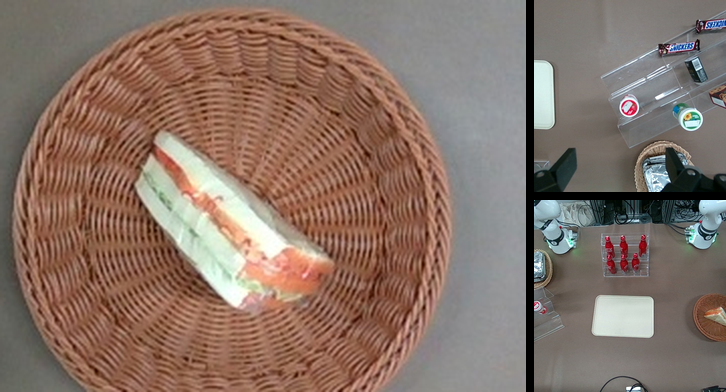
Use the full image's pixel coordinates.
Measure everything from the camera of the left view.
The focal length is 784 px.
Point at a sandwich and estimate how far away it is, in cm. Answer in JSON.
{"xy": [230, 222], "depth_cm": 46.7}
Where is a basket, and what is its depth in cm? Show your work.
Pixel: (77, 338)
Opposite edges: (12, 227), (450, 227)
Span in pixels = 450 - 12 = 438 px
Actual span: about 29.2 cm
Depth = focal length * actual span / span in pixels = 784 * 29.2 / 438 = 52.3 cm
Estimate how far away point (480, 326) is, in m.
0.59
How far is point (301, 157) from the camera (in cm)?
54.9
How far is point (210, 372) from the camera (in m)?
0.58
